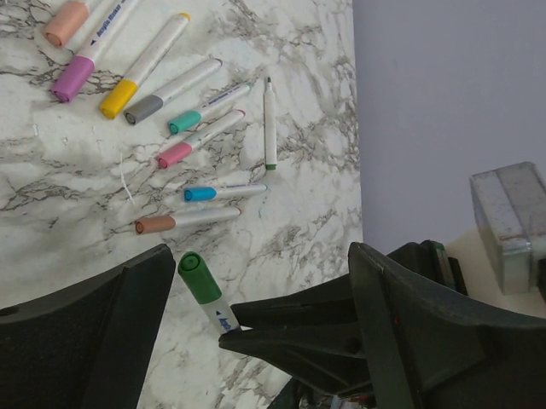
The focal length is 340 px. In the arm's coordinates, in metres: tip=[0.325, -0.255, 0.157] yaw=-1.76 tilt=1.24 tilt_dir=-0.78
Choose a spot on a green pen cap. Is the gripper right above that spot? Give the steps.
Green pen cap: pixel (194, 272)
Going straight down, the gripper lands at: (83, 240)
Error right in the picture ~ -0.013 m, ignoring height (the point only appears right of the landing spot because of the viewpoint)
Error up in the picture ~ -0.010 m
Picture right, in the arm's axes = (cos(yaw), sin(yaw)) = (cos(-1.76), sin(-1.76)) = (-0.188, -0.982)
Picture up, in the arm's axes = (-sin(yaw), cos(yaw)) = (0.982, -0.188)
Move = error right * picture right + error up * picture up = -0.013 * (-0.188, -0.982) + (-0.010) * (0.982, -0.188) = (-0.007, 0.015) m
New position = tip + move = (0.325, -0.255) + (-0.007, 0.015) = (0.318, -0.240) m
Length of the move = sqrt((-0.007)**2 + 0.015**2) = 0.017 m
Lined up (within 0.02 m)? 0.017 < 0.02, so yes
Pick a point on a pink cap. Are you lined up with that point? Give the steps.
Pink cap: pixel (80, 68)
Going straight down, the gripper lands at: (83, 240)
Error right in the picture ~ -0.011 m
Error up in the picture ~ 0.110 m
Picture right, in the arm's axes = (cos(yaw), sin(yaw)) = (cos(-1.76), sin(-1.76)) = (-0.188, -0.982)
Picture up, in the arm's axes = (-sin(yaw), cos(yaw)) = (0.982, -0.188)
Move = error right * picture right + error up * picture up = -0.011 * (-0.188, -0.982) + 0.110 * (0.982, -0.188) = (0.110, -0.010) m
New position = tip + move = (0.325, -0.255) + (0.110, -0.010) = (0.435, -0.265) m
Length of the move = sqrt(0.110**2 + (-0.010)**2) = 0.110 m
Lined up (within 0.02 m)? 0.110 >= 0.02, so no
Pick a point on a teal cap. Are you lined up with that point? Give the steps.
Teal cap: pixel (190, 118)
Going straight down, the gripper lands at: (83, 240)
Error right in the picture ~ 0.085 m
Error up in the picture ~ 0.101 m
Picture right, in the arm's axes = (cos(yaw), sin(yaw)) = (cos(-1.76), sin(-1.76)) = (-0.188, -0.982)
Picture up, in the arm's axes = (-sin(yaw), cos(yaw)) = (0.982, -0.188)
Move = error right * picture right + error up * picture up = 0.085 * (-0.188, -0.982) + 0.101 * (0.982, -0.188) = (0.083, -0.102) m
New position = tip + move = (0.325, -0.255) + (0.083, -0.102) = (0.408, -0.357) m
Length of the move = sqrt(0.083**2 + (-0.102)**2) = 0.132 m
Lined up (within 0.02 m)? 0.132 >= 0.02, so no
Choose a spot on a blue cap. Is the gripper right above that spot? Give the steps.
Blue cap: pixel (192, 193)
Going straight down, the gripper lands at: (83, 240)
Error right in the picture ~ 0.090 m
Error up in the picture ~ 0.036 m
Picture right, in the arm's axes = (cos(yaw), sin(yaw)) = (cos(-1.76), sin(-1.76)) = (-0.188, -0.982)
Picture up, in the arm's axes = (-sin(yaw), cos(yaw)) = (0.982, -0.188)
Move = error right * picture right + error up * picture up = 0.090 * (-0.188, -0.982) + 0.036 * (0.982, -0.188) = (0.018, -0.095) m
New position = tip + move = (0.325, -0.255) + (0.018, -0.095) = (0.343, -0.350) m
Length of the move = sqrt(0.018**2 + (-0.095)**2) = 0.097 m
Lined up (within 0.02 m)? 0.097 >= 0.02, so no
